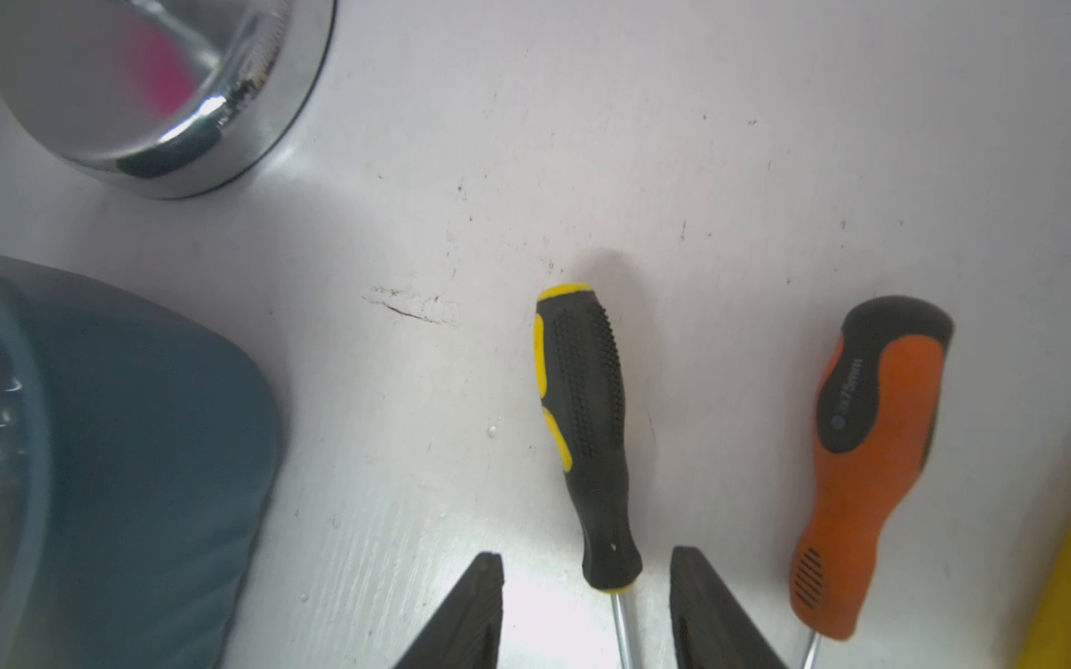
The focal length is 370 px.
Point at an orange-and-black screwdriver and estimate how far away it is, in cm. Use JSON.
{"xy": [876, 410], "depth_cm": 9.4}
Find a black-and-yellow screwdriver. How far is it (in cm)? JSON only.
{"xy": [578, 365], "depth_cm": 10.7}
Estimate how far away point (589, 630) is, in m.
0.13
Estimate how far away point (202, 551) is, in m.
0.11
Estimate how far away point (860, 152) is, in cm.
11.9
